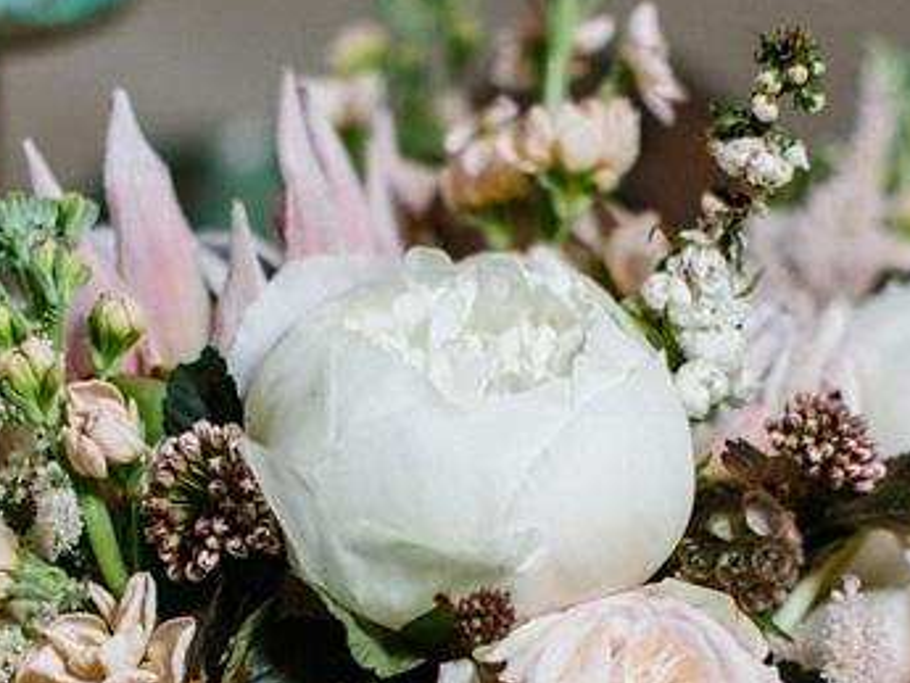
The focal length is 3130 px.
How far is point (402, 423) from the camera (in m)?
0.538
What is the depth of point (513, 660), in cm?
55.5
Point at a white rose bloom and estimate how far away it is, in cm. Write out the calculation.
Position in the image: (460, 431)
Edges: (238, 373), (687, 494)
Size in the image = √((687 − 238)² + (494 − 373)²) = 465 px
Physical size ≈ 8.2 cm
Depth = focal length × physical size ÷ size in the image = 3130 × 8.2 ÷ 465 = 55.2 cm
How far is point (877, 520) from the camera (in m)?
0.587
